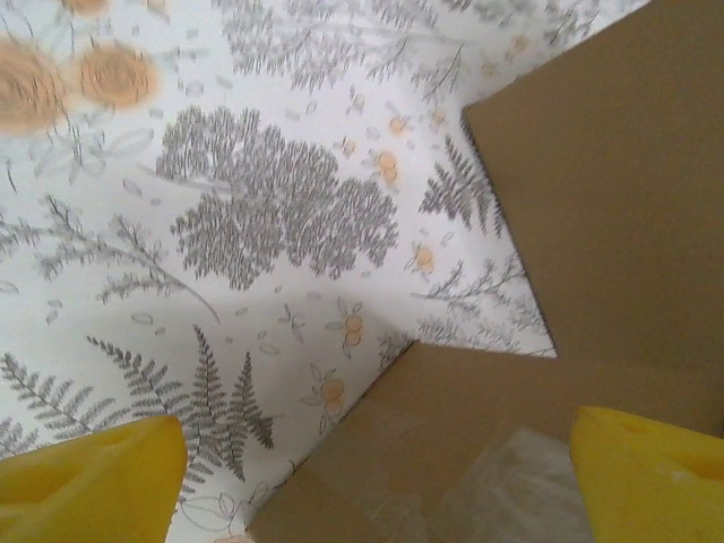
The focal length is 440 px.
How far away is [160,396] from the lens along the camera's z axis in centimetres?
19.9

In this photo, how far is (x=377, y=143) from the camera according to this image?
25.8 cm

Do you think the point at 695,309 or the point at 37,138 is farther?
the point at 695,309

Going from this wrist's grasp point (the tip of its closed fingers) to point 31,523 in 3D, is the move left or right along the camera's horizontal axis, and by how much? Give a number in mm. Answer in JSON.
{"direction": "left", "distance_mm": 45}

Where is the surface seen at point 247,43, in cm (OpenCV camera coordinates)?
(-6.2, -11.9, 22.7)

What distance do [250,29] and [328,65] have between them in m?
0.04

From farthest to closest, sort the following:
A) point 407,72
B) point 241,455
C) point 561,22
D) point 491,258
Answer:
1. point 561,22
2. point 491,258
3. point 407,72
4. point 241,455

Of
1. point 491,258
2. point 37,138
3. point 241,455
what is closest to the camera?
point 37,138

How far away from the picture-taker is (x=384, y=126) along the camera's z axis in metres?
0.26

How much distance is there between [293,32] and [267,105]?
46mm

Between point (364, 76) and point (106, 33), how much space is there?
0.432 ft

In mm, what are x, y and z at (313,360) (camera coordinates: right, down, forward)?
(-27, 46, 233)

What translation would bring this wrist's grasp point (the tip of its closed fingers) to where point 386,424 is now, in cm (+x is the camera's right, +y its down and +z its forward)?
(0.8, 3.7, 11.2)

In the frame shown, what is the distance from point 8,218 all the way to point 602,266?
28.9cm

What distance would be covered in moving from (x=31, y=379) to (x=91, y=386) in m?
0.02

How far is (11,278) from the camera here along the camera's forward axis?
0.18 meters

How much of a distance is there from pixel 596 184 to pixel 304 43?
17.5 centimetres

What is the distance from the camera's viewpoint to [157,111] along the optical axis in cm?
20.6

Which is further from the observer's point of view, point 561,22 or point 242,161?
point 561,22

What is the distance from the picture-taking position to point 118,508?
0.07 metres

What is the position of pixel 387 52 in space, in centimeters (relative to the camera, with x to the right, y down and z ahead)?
(1.3, -13.3, 26.6)

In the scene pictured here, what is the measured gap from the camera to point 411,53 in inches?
10.76

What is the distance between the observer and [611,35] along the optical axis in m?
0.19

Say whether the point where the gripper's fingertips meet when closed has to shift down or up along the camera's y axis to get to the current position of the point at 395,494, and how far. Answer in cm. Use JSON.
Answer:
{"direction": "down", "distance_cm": 4.9}

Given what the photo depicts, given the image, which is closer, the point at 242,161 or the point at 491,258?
the point at 242,161

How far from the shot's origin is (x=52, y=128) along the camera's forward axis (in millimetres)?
187

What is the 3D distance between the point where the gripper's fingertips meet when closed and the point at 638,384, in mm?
98
